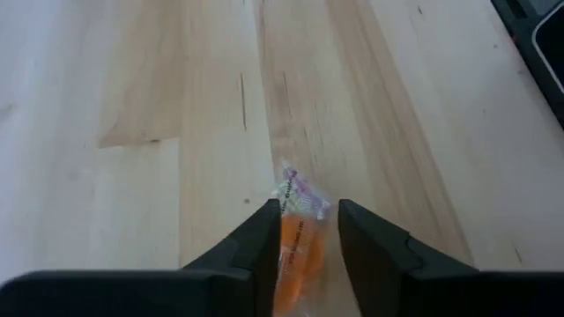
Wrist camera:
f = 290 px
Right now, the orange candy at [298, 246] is 20 millimetres from the gripper tips.
